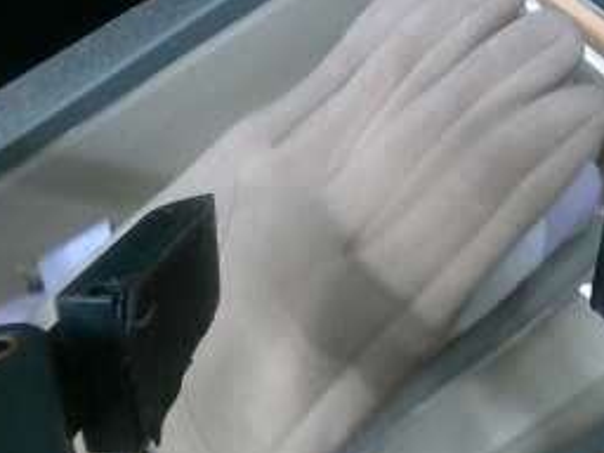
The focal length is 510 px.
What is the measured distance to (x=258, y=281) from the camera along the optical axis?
0.16 meters

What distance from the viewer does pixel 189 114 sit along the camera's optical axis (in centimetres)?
23.2

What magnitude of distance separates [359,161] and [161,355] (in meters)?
0.10

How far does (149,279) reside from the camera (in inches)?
2.79

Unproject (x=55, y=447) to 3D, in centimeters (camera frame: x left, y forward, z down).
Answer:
(2.3, 5.1, 2.0)

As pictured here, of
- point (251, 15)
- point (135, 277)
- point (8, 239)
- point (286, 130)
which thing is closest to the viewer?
point (135, 277)

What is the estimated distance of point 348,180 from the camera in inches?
6.30

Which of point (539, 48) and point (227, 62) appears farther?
point (227, 62)

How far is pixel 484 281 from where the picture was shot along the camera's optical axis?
0.15m

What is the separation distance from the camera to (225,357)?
15.0 centimetres

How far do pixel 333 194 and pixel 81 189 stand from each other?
0.13m

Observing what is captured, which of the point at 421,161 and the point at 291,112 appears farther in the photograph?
the point at 291,112

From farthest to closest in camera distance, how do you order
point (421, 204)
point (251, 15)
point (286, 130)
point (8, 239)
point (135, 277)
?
point (8, 239), point (251, 15), point (286, 130), point (421, 204), point (135, 277)

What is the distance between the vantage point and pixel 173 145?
24.1 centimetres

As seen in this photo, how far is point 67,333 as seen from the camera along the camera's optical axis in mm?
66

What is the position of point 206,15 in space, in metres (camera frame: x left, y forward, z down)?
(0.037, 0.203, -0.083)

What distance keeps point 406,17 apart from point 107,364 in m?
0.15

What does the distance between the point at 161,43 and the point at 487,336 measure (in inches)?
6.68

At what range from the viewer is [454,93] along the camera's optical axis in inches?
6.23

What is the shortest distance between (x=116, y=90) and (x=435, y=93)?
0.418 ft

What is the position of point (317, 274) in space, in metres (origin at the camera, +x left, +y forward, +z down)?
(-0.005, 0.154, 0.014)

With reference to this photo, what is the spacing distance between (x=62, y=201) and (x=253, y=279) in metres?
0.12
